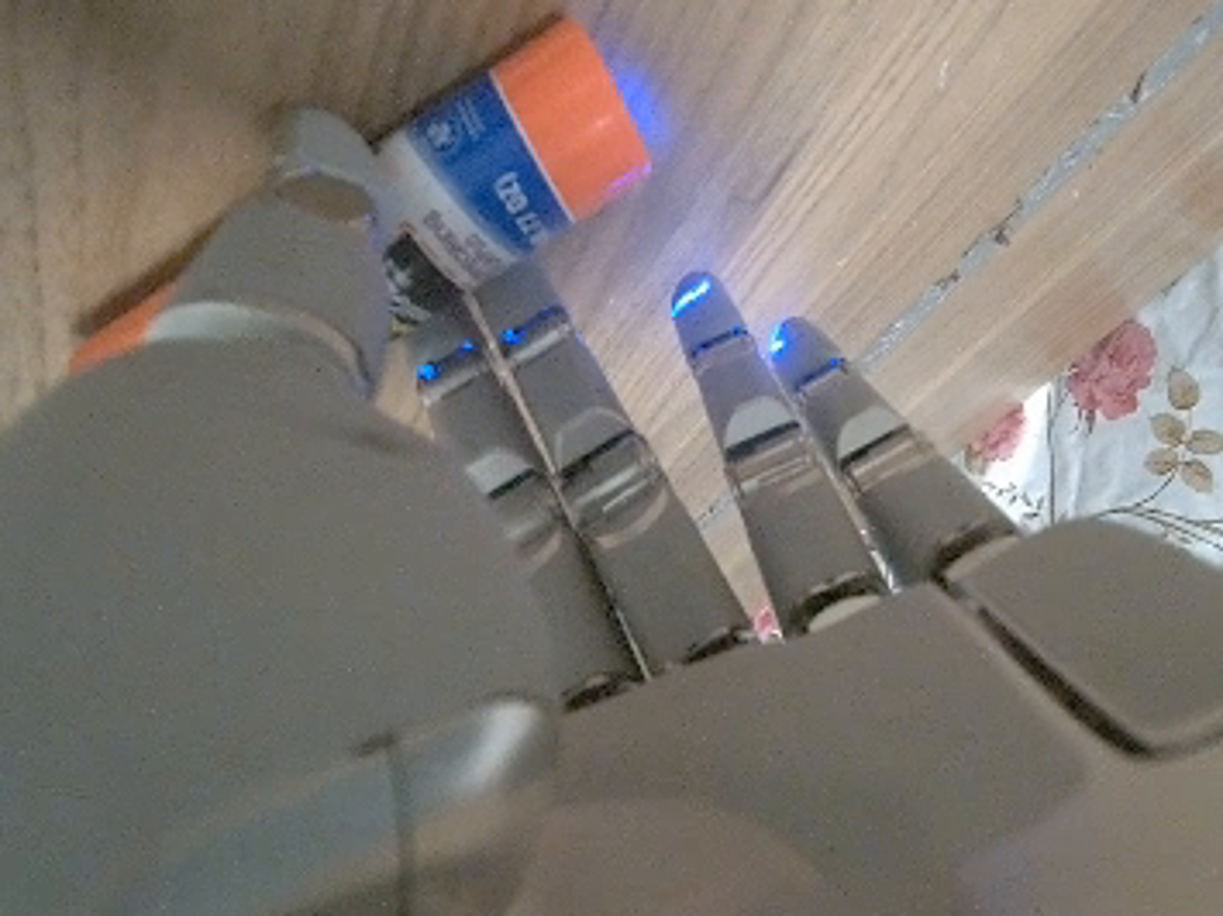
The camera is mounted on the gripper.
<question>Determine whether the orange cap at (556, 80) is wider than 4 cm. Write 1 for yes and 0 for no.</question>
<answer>0</answer>
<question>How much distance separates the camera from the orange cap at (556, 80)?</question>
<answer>12.6 cm</answer>
